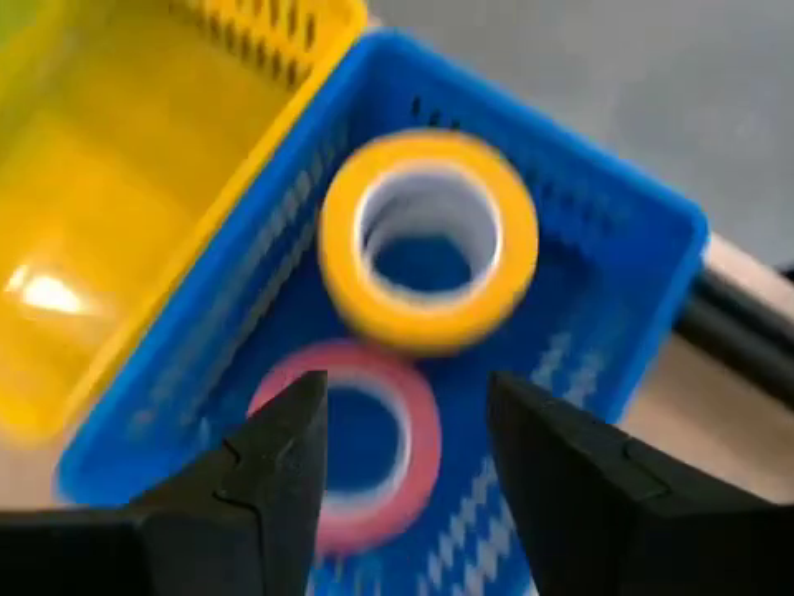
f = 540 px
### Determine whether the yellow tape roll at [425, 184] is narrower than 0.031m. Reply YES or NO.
NO.

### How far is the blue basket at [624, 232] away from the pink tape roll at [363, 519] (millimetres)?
118mm.

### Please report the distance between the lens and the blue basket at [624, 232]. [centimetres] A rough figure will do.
17cm.

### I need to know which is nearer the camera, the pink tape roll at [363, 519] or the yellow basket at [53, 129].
The pink tape roll.

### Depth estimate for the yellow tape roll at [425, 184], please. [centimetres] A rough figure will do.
15cm.

